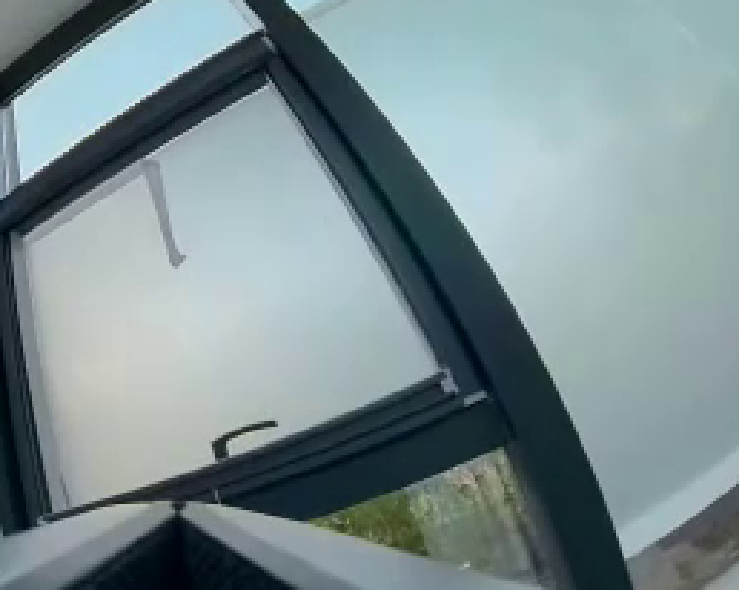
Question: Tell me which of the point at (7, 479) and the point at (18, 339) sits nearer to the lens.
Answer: The point at (7, 479).

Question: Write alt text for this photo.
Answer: A tilted view of a dark-framed window with pale, frosted-looking panels and some greenery visible below.

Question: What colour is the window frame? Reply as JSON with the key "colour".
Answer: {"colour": "dark grey"}

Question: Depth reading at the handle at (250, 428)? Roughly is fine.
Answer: 0.70 meters.

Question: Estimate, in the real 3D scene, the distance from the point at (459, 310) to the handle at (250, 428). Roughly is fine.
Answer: 0.38 meters.

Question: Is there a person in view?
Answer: No, there is no person in view.

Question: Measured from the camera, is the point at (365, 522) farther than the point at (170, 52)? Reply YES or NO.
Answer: NO.

